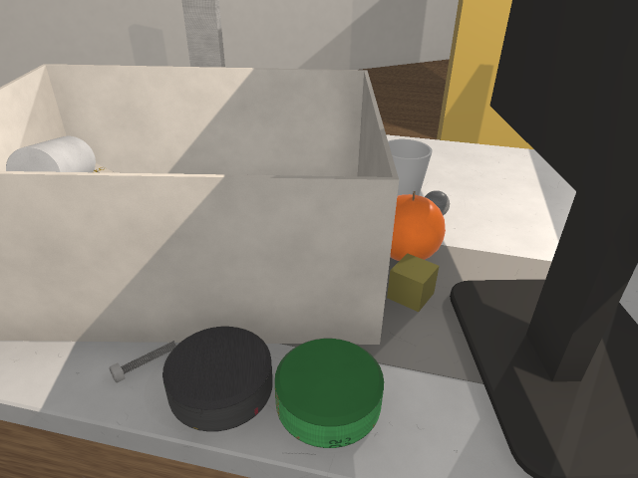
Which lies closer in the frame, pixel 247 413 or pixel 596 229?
pixel 596 229

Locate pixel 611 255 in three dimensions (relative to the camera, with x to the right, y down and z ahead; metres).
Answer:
(0.200, 0.011, 0.326)

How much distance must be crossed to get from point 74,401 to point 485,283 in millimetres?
400

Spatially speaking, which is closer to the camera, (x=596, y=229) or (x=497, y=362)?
(x=596, y=229)

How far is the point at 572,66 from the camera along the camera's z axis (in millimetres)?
410

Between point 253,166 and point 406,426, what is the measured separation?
416 millimetres

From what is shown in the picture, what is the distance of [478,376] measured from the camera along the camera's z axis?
0.415 metres

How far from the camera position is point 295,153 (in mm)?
658

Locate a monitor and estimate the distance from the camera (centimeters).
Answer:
(620, 213), 31.1 centimeters

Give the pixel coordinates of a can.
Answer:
(218, 378)

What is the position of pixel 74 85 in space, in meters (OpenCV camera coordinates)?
(-0.307, -0.193, 0.609)

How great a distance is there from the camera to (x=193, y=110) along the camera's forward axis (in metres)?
0.625

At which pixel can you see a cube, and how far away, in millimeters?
[412, 282], 470 millimeters

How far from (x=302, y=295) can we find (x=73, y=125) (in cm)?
43.1

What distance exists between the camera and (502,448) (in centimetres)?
36.0

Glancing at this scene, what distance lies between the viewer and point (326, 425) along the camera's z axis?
0.340 metres

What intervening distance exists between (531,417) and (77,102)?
62.1cm

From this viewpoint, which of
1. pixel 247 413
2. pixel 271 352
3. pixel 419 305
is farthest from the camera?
pixel 419 305

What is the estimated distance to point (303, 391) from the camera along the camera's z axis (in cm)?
35.9

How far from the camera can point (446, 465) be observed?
0.349 metres
